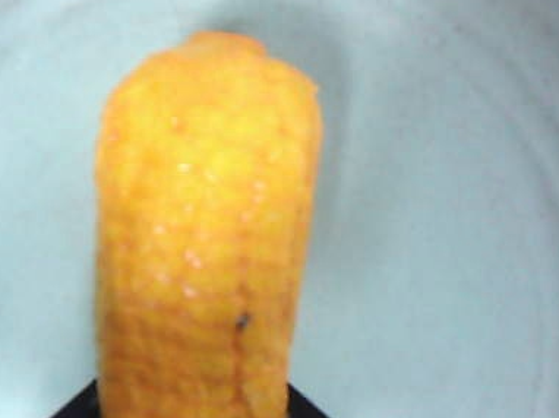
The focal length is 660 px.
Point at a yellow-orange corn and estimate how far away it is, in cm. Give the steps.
Location: (211, 129)
Opposite edges: (98, 325), (293, 325)
Span in pixels = 293 - 98 = 195 px
Actual span: about 3.0 cm
Depth = focal length * actual span / span in pixels = 660 * 3.0 / 195 = 10.2 cm
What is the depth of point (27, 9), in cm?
13.2
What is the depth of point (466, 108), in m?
0.138
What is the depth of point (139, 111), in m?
0.096
